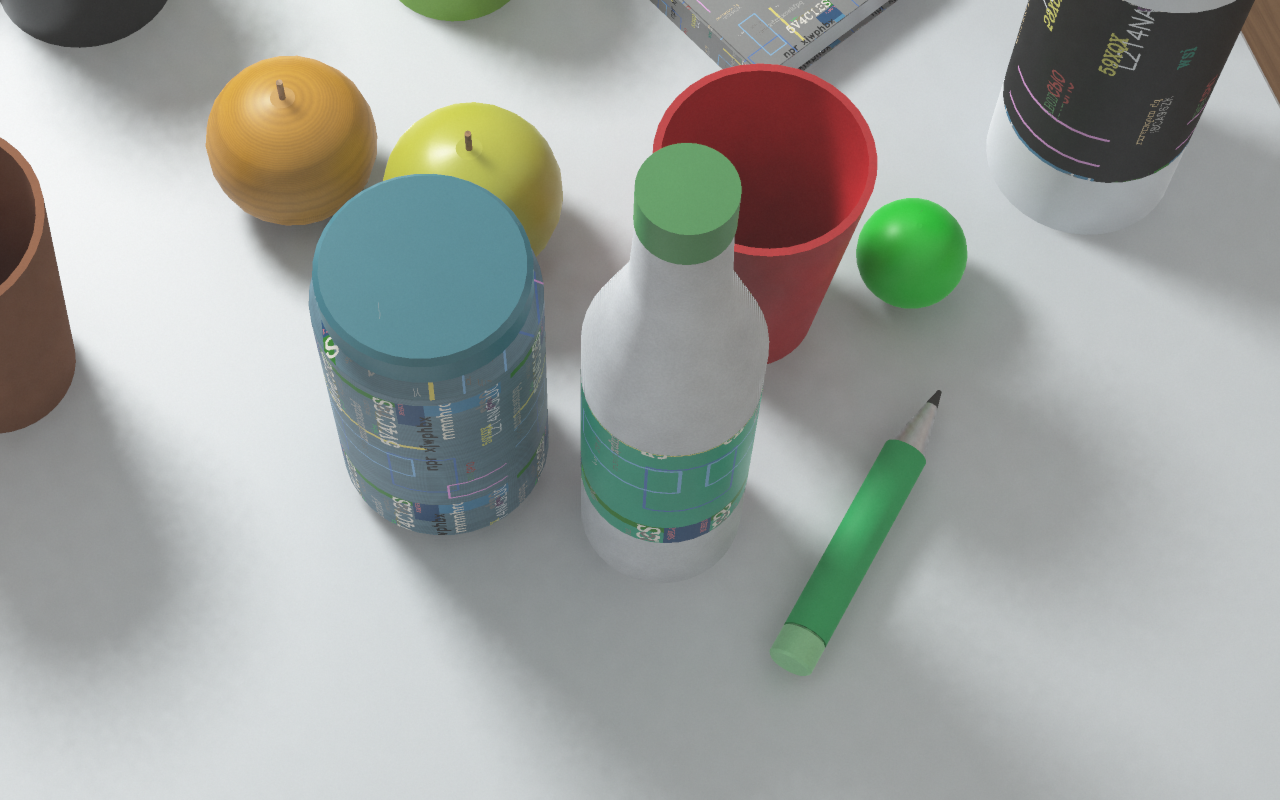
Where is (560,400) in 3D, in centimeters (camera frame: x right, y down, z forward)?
(-3.0, 0.0, 83.7)

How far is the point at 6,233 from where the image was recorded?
0.803 m

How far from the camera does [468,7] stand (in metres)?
0.902

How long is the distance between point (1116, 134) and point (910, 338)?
0.367 ft

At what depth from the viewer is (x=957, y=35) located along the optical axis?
914 mm

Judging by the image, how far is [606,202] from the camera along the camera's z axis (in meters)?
0.875

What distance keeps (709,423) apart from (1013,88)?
23.2 centimetres

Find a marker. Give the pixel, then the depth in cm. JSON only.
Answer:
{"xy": [854, 545], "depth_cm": 79.5}

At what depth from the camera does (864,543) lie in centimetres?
79.7

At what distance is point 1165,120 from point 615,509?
0.250 metres

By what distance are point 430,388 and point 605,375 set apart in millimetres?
60

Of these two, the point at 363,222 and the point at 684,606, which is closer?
the point at 363,222

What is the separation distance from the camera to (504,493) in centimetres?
79.0

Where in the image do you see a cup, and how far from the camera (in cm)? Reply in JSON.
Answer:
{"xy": [784, 179], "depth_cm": 82.3}

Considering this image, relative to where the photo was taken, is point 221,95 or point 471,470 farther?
point 221,95

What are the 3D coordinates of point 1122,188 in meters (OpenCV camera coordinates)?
(0.186, -0.082, 0.843)

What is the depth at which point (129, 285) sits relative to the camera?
33.61 inches

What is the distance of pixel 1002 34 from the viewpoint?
0.915 metres
